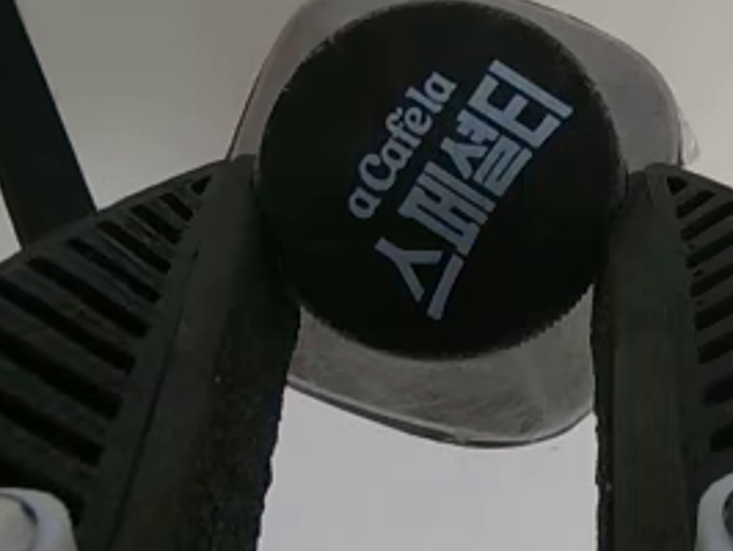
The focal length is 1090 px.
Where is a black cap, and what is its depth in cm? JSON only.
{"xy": [439, 158], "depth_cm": 10.9}
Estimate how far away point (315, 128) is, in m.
0.110
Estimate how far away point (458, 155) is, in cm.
10.9
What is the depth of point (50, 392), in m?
0.082
